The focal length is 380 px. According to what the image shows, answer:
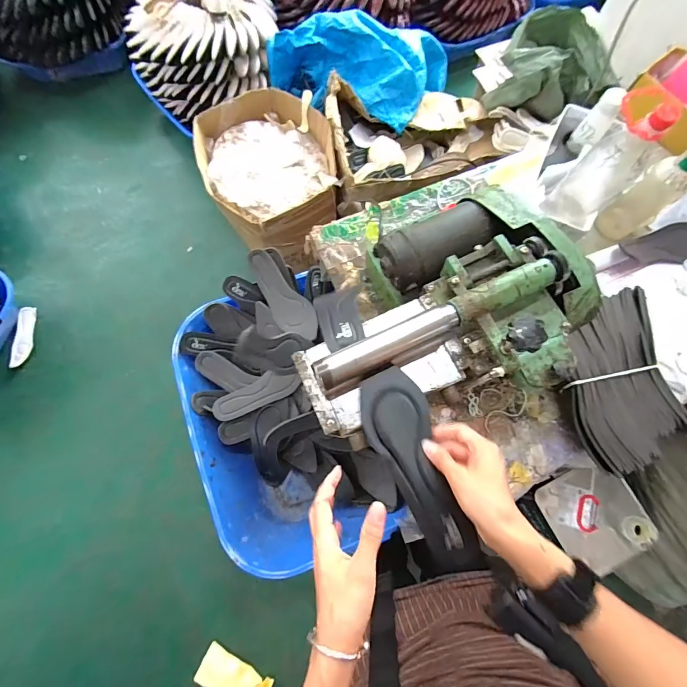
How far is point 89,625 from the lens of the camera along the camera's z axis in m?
1.174

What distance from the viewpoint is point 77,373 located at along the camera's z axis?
137.5cm

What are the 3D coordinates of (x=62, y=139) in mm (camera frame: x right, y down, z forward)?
(-1374, -996, 1835)

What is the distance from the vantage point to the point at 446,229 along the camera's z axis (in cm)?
55.8

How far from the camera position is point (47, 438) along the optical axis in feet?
4.411

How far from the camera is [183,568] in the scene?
1221 mm

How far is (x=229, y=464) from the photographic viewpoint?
0.808 meters

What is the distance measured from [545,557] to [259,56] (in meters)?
1.638

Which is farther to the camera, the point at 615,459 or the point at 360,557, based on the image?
the point at 615,459

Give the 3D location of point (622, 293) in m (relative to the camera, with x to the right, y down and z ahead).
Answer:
(0.496, -0.089, 0.676)

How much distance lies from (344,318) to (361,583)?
1.011ft

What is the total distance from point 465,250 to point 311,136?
0.936 m

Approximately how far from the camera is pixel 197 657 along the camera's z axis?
1.134 metres

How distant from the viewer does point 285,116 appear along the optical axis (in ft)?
4.183

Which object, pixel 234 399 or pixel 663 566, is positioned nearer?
pixel 234 399

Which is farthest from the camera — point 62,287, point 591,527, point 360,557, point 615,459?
point 62,287

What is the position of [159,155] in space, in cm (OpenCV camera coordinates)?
(-78.5, -79.8, 159.8)

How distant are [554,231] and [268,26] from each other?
1.368m

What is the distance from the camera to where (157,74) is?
4.350 feet

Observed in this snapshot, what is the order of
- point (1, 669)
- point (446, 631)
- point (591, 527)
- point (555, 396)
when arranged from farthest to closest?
point (1, 669) > point (591, 527) > point (555, 396) > point (446, 631)

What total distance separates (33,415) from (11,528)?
39.5 centimetres

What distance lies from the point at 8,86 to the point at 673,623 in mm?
3169
